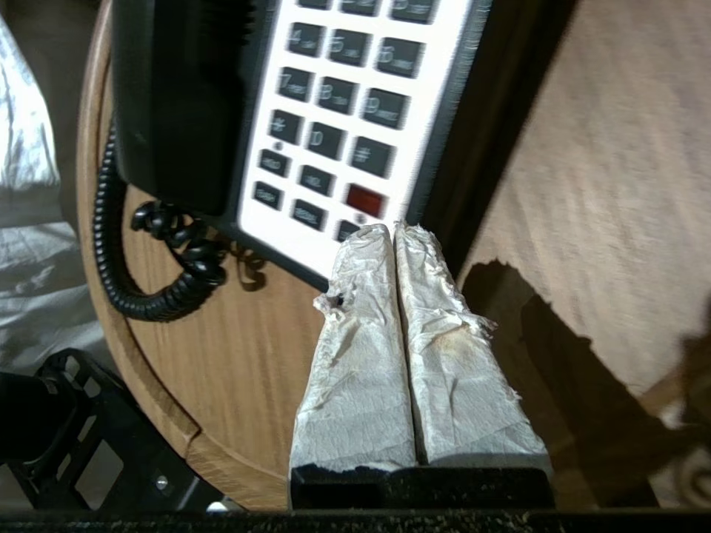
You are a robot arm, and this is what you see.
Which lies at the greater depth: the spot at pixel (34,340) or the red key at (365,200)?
The spot at pixel (34,340)
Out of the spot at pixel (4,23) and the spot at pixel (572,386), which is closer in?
The spot at pixel (572,386)
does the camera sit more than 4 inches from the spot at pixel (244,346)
Yes
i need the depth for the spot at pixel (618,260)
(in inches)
5.5 inches
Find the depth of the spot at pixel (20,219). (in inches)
19.6 inches
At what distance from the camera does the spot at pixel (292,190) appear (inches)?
6.7 inches
